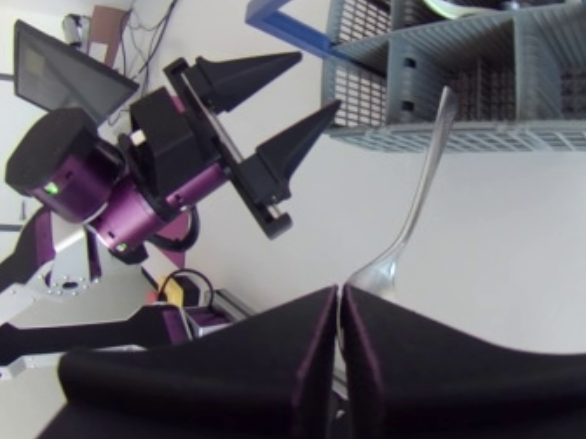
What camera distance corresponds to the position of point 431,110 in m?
0.305

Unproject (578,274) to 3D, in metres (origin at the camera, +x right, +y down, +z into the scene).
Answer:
(0.225, 0.049, 0.256)

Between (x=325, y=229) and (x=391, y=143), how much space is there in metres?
0.172

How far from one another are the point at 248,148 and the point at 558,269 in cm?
46.9

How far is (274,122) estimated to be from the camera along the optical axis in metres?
0.559

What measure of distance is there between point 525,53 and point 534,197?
0.134m

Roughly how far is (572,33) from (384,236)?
0.272 meters

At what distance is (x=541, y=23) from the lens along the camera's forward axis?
0.648 ft

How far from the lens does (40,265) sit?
257 mm

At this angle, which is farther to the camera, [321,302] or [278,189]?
[278,189]

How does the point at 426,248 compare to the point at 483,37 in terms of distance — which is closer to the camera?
the point at 483,37

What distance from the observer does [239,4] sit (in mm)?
661

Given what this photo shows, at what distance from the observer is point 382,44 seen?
0.933ft

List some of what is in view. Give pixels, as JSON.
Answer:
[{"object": "utensil", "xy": [421, 194]}]

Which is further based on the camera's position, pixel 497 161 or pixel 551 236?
pixel 497 161

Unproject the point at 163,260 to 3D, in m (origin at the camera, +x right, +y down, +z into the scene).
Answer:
(-0.301, 0.097, 0.882)

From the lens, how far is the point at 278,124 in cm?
55.3

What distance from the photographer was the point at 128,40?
4.234ft
